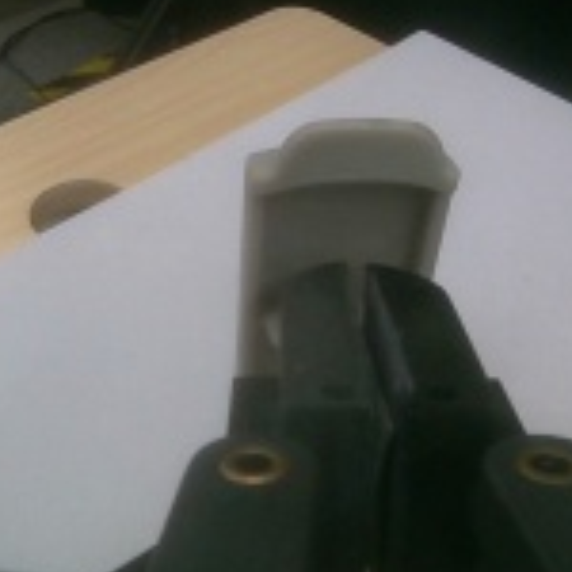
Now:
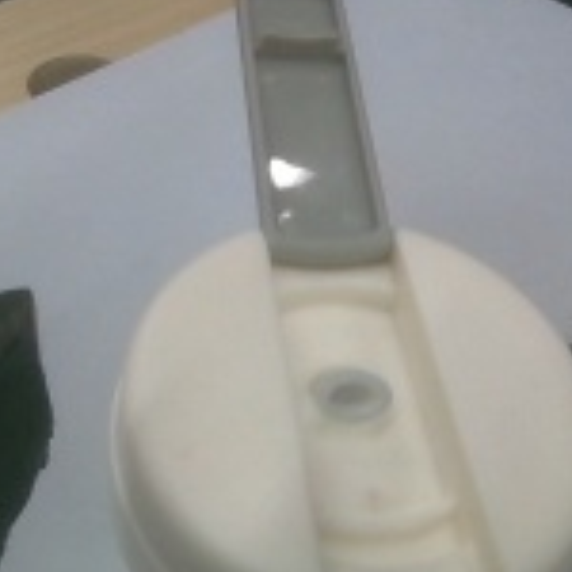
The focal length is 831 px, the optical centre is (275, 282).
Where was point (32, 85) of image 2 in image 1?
[36, 222]
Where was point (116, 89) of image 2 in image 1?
[121, 223]
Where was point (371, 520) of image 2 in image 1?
out of view
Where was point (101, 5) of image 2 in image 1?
[111, 121]
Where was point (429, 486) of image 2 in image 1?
out of view
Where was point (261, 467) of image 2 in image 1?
out of view
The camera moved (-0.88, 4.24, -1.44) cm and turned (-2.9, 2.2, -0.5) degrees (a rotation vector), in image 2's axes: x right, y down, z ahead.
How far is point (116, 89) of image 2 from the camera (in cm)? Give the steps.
Same point in image 1: (121, 223)
Lens distortion: small
Without the rotation = (121, 223) rotated by (2.9, -2.2, 0.5) degrees = (88, 178)
Disparity in y = 178 − 89 = 89 px
Pixels from centre = 178 − 282 = -104 px
Depth = (focal length × move down − pixels from centre × move ahead) ÷ disparity = (831 × 4.24 − (-104) × (-1.44)) ÷ 89 = (3523.44 − 149.76) ÷ 89 = 3373.68 ÷ 89 = 37.9 cm
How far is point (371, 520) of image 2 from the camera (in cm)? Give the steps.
Same point in image 1: out of view, so can't triangulate
Depth ≈ 12.0 cm
